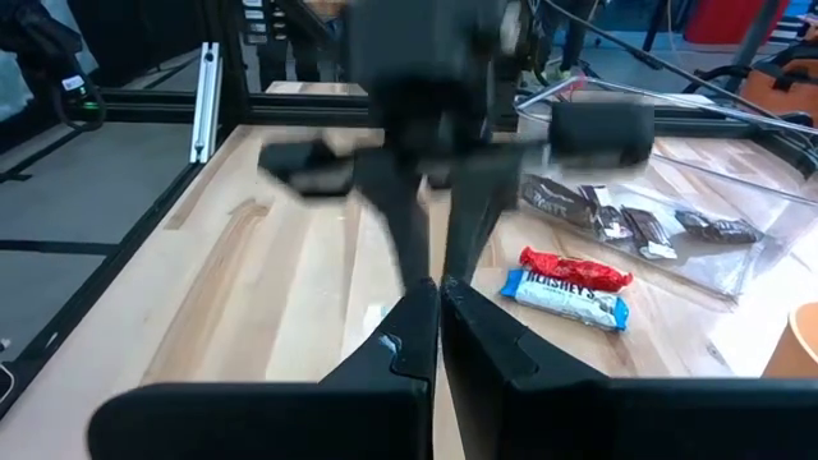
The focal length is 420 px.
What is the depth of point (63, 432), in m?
0.230
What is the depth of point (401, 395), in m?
0.035
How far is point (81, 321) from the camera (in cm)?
29.2
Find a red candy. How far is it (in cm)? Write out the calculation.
Pixel: (586, 274)
Edges: (521, 257), (627, 284)
Size in the image = √((627 − 521)² + (284 − 257)²) = 109 px
Actual size ≈ 8.1 cm
Distance from the camera = focal length × actual size / size in the image = 420 × 8.1 / 109 = 31.2 cm
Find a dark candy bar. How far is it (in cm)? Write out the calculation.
Pixel: (546, 193)
Edges: (550, 215), (565, 187)
Size in the image = √((565 − 550)² + (215 − 187)²) = 32 px
Actual size ≈ 3.0 cm
Distance from the camera = focal length × actual size / size in the image = 420 × 3.0 / 32 = 39.4 cm
